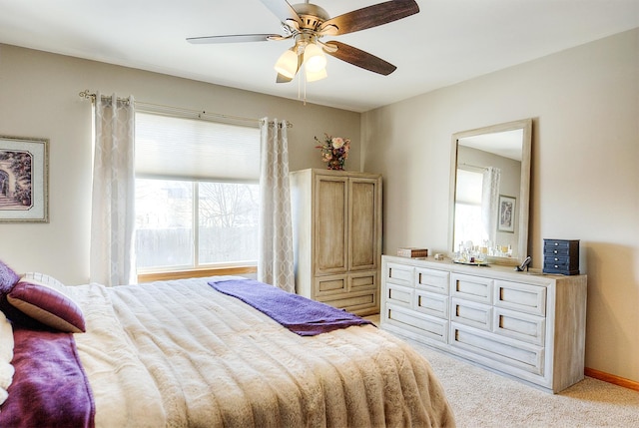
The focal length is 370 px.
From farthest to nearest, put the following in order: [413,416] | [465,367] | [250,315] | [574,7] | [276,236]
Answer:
[276,236] > [465,367] > [574,7] > [250,315] > [413,416]

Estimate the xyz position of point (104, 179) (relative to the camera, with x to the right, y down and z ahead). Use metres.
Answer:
(-2.01, -0.33, 3.42)

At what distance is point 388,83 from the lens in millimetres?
4000

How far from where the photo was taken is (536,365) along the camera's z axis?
276 cm

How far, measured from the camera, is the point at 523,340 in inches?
112

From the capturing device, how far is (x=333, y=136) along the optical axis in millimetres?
4984

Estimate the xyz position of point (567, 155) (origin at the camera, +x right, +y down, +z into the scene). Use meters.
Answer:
(2.10, -0.50, 3.11)

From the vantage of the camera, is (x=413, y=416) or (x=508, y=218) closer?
(x=413, y=416)

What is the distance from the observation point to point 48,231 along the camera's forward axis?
3.28 metres

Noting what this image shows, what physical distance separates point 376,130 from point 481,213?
6.37ft

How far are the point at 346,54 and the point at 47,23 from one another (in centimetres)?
235

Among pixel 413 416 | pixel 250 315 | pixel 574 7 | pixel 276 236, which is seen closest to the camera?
pixel 413 416

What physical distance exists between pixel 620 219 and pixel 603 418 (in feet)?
4.67

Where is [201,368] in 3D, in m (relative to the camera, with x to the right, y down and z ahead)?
(-0.45, 0.59, 1.41)

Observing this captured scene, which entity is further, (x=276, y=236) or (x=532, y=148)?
(x=276, y=236)

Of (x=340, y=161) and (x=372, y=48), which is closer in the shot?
(x=372, y=48)

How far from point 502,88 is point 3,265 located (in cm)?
407

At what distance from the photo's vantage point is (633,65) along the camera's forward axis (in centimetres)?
276

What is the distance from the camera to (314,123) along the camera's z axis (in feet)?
15.8

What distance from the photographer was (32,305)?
167 centimetres

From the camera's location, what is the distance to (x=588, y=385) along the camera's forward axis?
2807 mm

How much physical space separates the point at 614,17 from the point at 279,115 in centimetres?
325

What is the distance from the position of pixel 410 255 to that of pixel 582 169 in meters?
1.69
